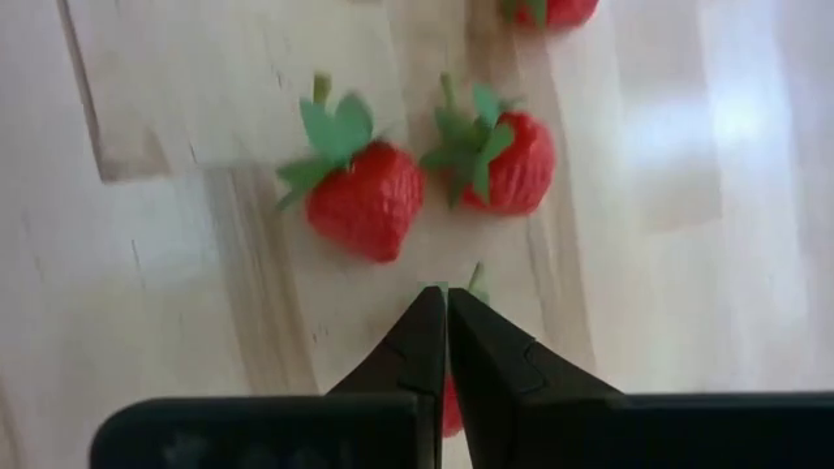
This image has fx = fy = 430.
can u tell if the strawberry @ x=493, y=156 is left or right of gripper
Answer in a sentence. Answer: Horizontally, the strawberry @ x=493, y=156 is offset from the gripper to the right.
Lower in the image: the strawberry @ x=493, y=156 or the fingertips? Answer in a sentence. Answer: The fingertips are lower in the image.
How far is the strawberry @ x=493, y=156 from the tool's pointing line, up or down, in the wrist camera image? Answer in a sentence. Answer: Seen from the wrist camera, the strawberry @ x=493, y=156 sits off the gripper axis vertically, at 1.4 inches up.
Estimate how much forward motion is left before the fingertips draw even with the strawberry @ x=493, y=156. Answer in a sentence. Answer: Measured along the approach axis, the fingertips are short of the strawberry @ x=493, y=156 by 0.8 inches.
